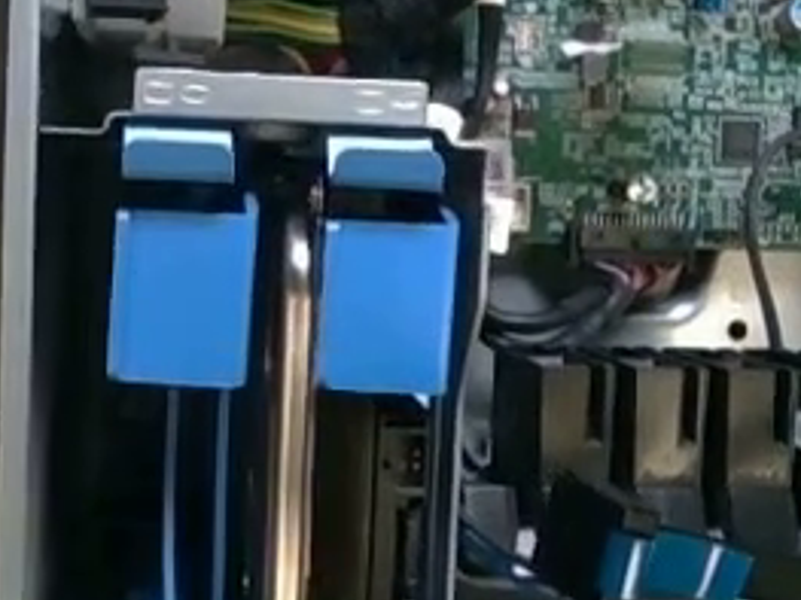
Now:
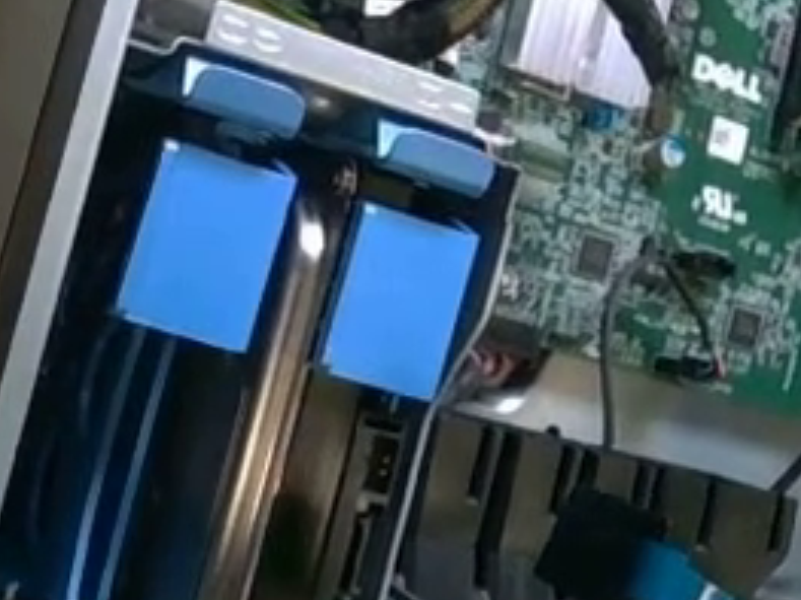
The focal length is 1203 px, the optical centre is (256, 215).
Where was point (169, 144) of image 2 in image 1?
[120, 214]
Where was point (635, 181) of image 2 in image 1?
[770, 51]
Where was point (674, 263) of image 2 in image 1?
out of view
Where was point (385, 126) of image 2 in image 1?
[333, 142]
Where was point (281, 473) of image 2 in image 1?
[311, 486]
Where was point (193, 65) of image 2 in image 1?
[129, 135]
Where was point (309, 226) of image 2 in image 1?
[298, 245]
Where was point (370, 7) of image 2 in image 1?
out of view
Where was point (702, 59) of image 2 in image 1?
out of view
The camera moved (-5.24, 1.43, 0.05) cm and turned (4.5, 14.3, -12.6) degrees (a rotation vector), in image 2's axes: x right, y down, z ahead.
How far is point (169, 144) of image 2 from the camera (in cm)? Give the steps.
In image 1: (120, 214)
Lens distortion: small
Corrected for the turn = (120, 214) rotated by (-4.5, -14.3, 12.6) degrees = (-205, 245)
Shift in x = -205 - 169 = -374 px
Pixels from centre = -205 - 256 = -461 px
Depth = (focal length · move right - pixels from centre · move ahead) / shift = (1203 · (-5.24) - (-461) · 0.05) / (-374) = (-6303.72 - (-23.05)) / (-374) = -6280.67 / (-374) = 16.8 cm
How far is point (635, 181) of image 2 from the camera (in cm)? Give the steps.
In image 1: (770, 51)
Lens distortion: small
Corrected for the turn = (770, 51) rotated by (-4.5, -14.3, 12.6) degrees = (455, 230)
Shift in x = 455 - 635 = -180 px
Pixels from centre = 455 - 256 = 199 px
Depth = (focal length · move right - pixels from centre · move ahead) / shift = (1203 · (-5.24) - 199 · 0.05) / (-180) = (-6303.72 - 9.95) / (-180) = -6313.67 / (-180) = 35.1 cm
